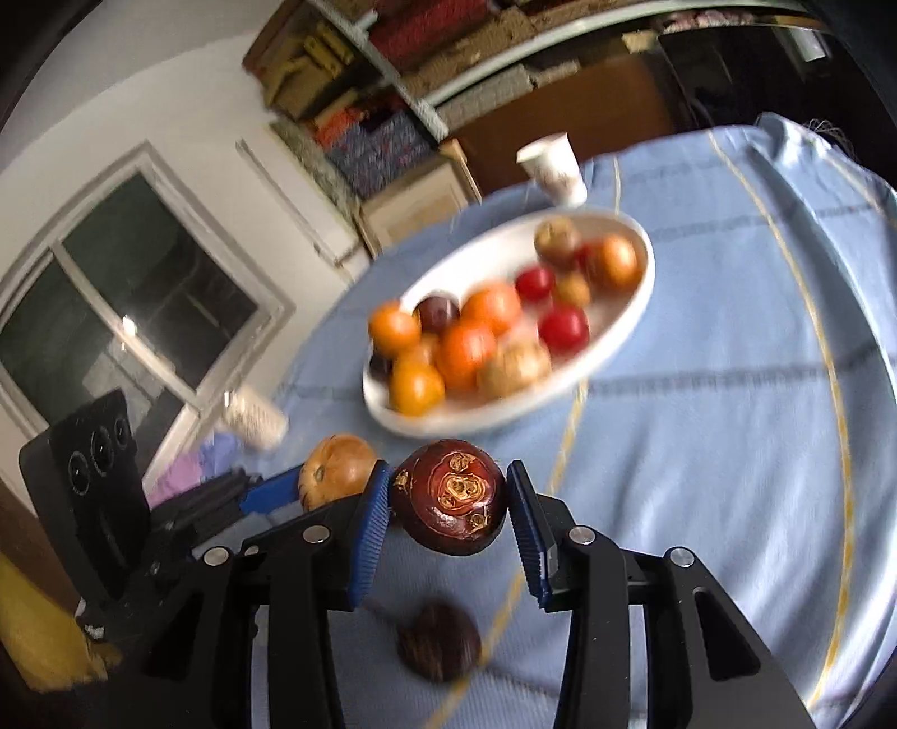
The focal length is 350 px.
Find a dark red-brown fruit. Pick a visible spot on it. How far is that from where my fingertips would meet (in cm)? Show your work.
Where the fingertips would meet: pixel (453, 477), depth ~ 12.9 cm
Dark red-brown fruit: pixel (449, 505), depth ~ 10.8 cm
Forward = object depth - fingertip depth = 10.8 - 12.9 = -2.1 cm
Right of the fingertips ~ -0.2 cm
Down from the fingertips ~ 0.4 cm
Total distance = sqrt(forward**2 + right**2 + down**2) = sqrt((-2.1)**2 + (-0.2)**2 + 0.4**2) = 2.1 cm
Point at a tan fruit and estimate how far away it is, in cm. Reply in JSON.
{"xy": [337, 471], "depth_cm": 14.8}
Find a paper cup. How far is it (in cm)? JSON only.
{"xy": [555, 169], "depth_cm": 35.0}
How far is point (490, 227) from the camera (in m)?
0.479
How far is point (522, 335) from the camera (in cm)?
25.4
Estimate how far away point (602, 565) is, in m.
0.065
